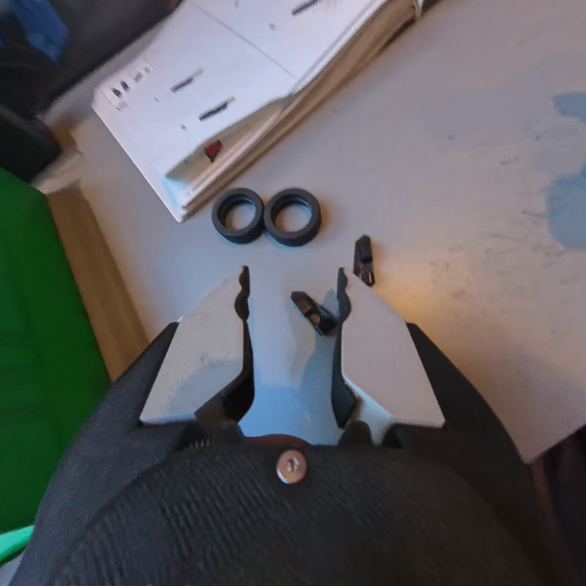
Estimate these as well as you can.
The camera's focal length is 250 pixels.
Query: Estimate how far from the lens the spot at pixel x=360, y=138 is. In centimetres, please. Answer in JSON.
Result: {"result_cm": 20.0}
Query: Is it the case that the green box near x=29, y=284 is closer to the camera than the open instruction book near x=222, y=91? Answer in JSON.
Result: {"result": true}
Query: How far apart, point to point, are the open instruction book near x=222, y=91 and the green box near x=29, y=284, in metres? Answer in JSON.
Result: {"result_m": 0.215}
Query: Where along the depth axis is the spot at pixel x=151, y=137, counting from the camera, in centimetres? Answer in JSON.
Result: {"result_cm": 23.3}
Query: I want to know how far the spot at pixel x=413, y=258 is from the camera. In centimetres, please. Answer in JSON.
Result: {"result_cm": 17.4}
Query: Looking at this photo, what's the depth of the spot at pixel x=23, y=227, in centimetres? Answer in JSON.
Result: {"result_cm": 20.5}
